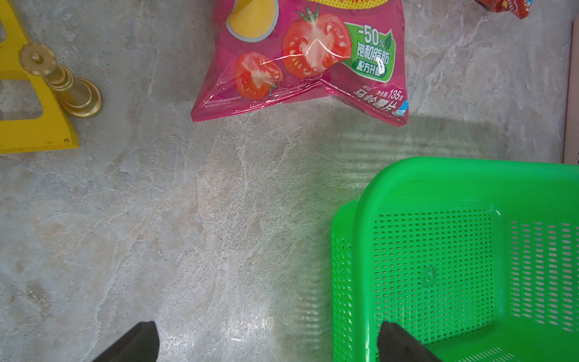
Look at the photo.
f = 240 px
<question>Work out how far the point at [338, 183] is from the camera's viewpoint. (Unit: centimetres) Just the number.</question>
<answer>28.9</answer>
<question>How far is the point at [537, 132] away from the point at [223, 176], in centimetres? Just the number.</question>
<answer>54.2</answer>
<question>Depth to the point at [33, 186], please. (Unit: centimetres) Just the number.</question>
<answer>17.6</answer>
<question>distance camera the point at [537, 132]
(Unit: centimetres) Just the number.</question>
<answer>45.5</answer>
<question>At what distance from the camera does the point at [69, 221] appear, in centimetres? Just the number.</question>
<answer>18.3</answer>
<question>How far apart are the point at [33, 186] and the point at [69, 221] in real space, point to point, in centimetres? Just the number.</question>
<answer>3.6</answer>
<question>how far the point at [338, 183] from the point at [237, 50]
(Unit: centimetres) Just the number.</question>
<answer>17.4</answer>
